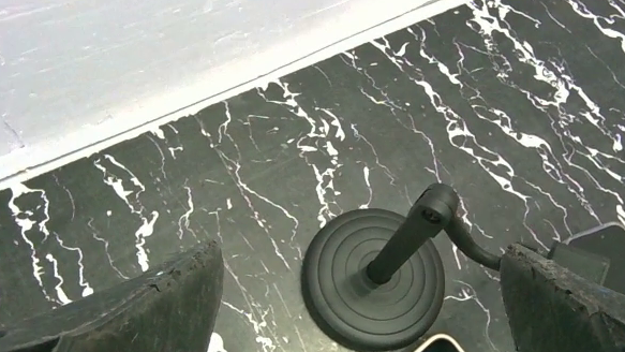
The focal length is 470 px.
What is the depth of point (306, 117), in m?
0.417
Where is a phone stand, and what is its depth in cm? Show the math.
Position in the image: (371, 272)
Edges: (353, 210), (431, 323)
Apparent size = sqrt((431 - 353)^2 + (323 - 210)^2) = 137 px
Actual size: about 10.5 cm
Depth = focal length * actual size / apparent size = 470 * 10.5 / 137 = 36.0 cm
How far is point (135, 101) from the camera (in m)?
0.372
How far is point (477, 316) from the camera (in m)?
0.373
